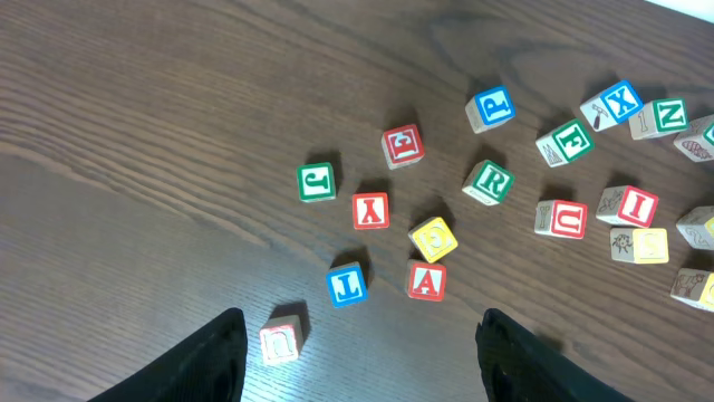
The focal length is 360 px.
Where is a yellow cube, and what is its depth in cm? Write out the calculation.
Position in the image: (432, 238)
Endpoints: (423, 224), (444, 255)
Apparent size = √((444 - 423)² + (255 - 224)²) = 37 px
Physical size ≈ 3.3 cm
Distance from the camera = focal length × physical size / apparent size = 360 × 3.3 / 37 = 32.1 cm
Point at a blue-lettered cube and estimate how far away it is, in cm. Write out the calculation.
Position in the image: (346, 278)
Endpoints: (341, 266), (352, 304)
Apparent size = √((352 - 341)² + (304 - 266)²) = 40 px
Physical size ≈ 3.4 cm
Distance from the camera = focal length × physical size / apparent size = 360 × 3.4 / 40 = 30.6 cm
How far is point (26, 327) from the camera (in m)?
0.335
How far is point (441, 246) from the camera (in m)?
0.311
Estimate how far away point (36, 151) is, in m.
0.344
